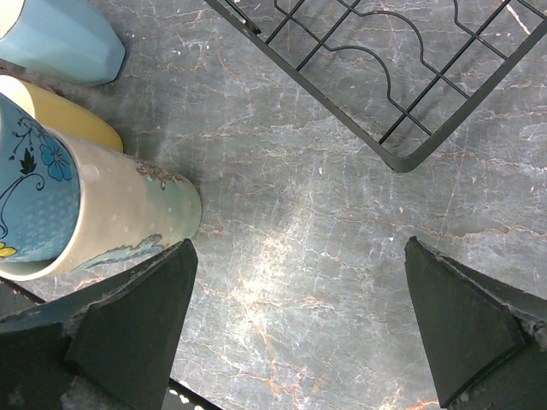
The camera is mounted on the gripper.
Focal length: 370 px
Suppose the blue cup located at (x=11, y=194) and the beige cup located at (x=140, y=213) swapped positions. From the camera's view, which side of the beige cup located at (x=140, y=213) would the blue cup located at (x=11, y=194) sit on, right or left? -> Right
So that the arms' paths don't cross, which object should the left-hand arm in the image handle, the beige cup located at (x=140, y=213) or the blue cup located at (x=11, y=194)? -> The blue cup
